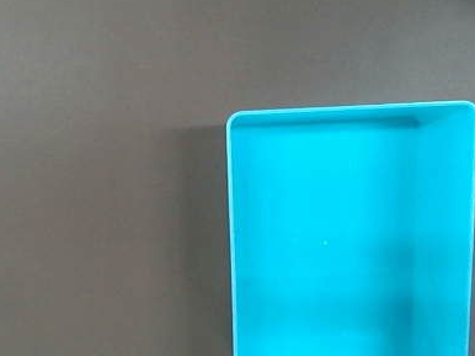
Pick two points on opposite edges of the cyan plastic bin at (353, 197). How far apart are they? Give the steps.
Actual size ≈ 25.5 cm
Edges: (232, 263), (471, 256)
Size in pixels = √((471 - 232)² + (263 - 256)²) = 239 px
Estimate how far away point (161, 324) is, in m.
0.599
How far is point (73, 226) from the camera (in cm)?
58.4
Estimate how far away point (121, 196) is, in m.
0.577
